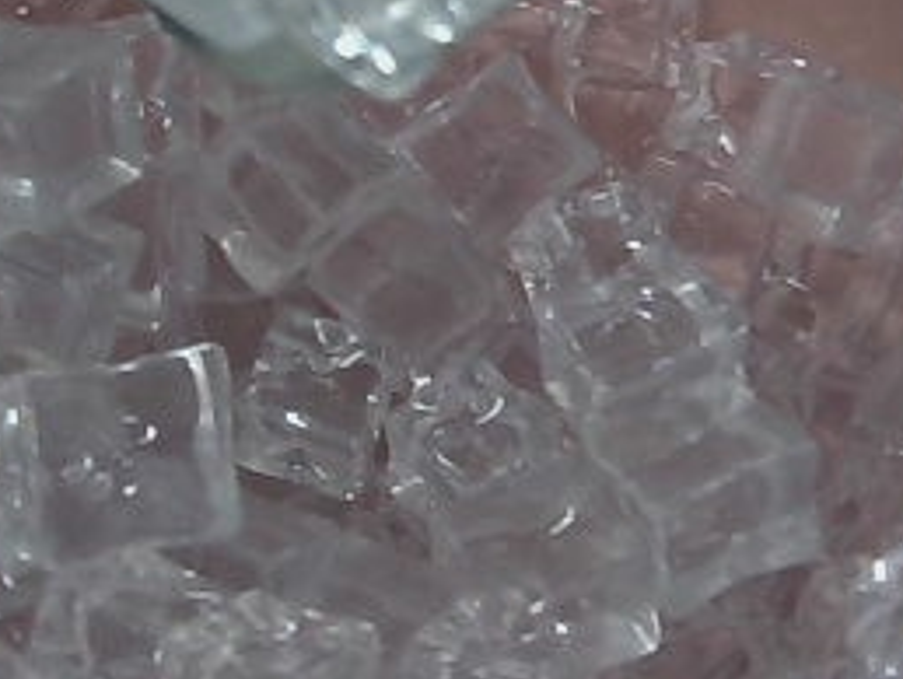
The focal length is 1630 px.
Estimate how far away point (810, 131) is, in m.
0.243
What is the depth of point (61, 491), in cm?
18.4
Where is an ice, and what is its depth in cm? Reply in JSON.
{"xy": [113, 453], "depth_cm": 18.8}
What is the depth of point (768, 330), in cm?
23.4
